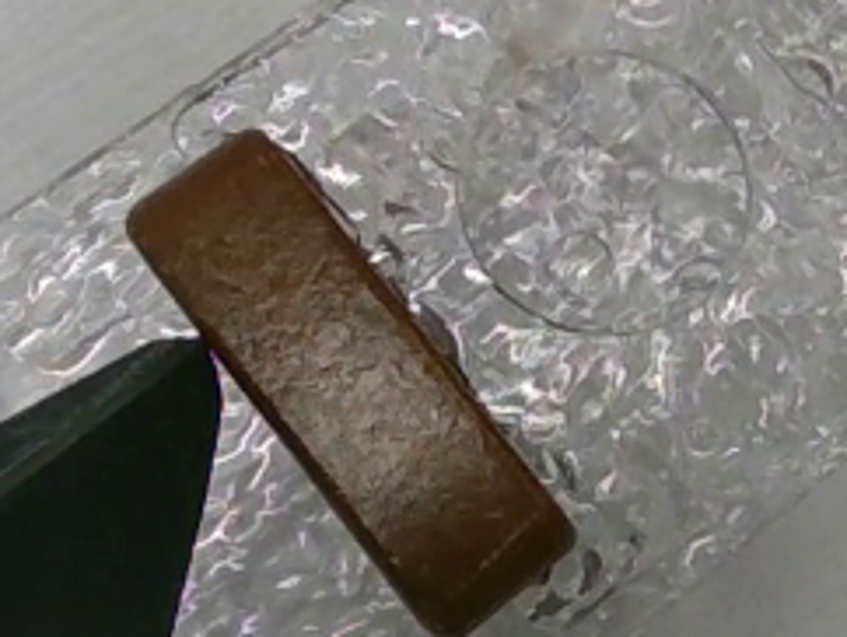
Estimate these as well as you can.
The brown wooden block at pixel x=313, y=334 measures 18 mm across.
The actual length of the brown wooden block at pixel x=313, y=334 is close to 58 mm.
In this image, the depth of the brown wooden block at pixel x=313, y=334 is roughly 148 mm.
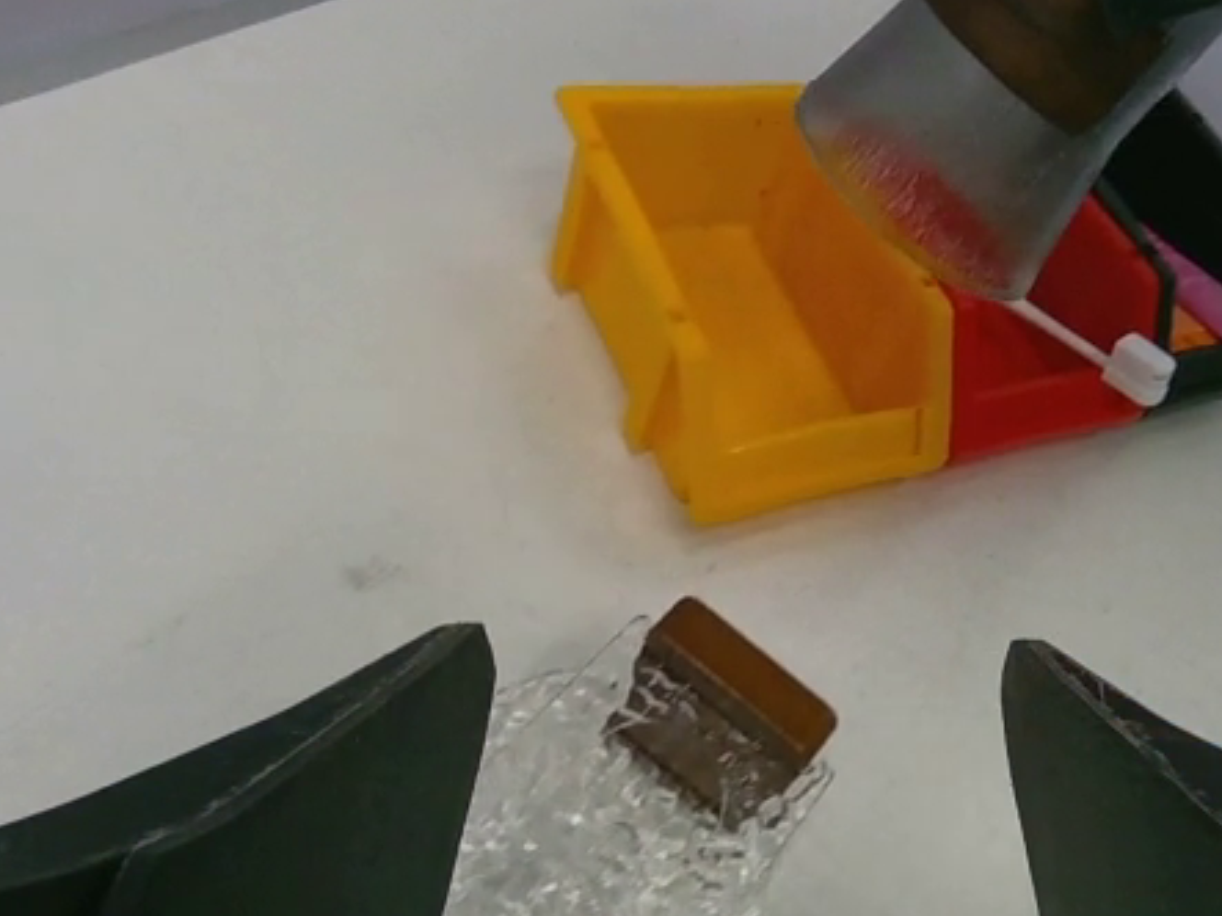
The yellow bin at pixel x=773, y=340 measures 151 mm across.
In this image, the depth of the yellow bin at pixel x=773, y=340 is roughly 501 mm.
